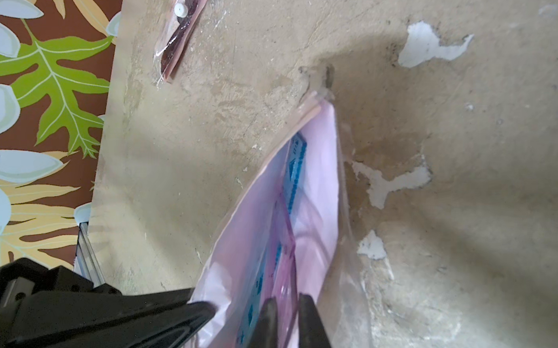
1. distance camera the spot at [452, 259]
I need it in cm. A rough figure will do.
12
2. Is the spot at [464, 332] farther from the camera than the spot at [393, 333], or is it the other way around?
spot at [393, 333]
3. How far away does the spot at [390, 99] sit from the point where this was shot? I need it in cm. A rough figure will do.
14
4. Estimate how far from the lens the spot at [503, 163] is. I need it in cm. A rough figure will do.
10
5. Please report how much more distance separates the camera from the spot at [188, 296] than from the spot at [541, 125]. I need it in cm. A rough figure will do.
4
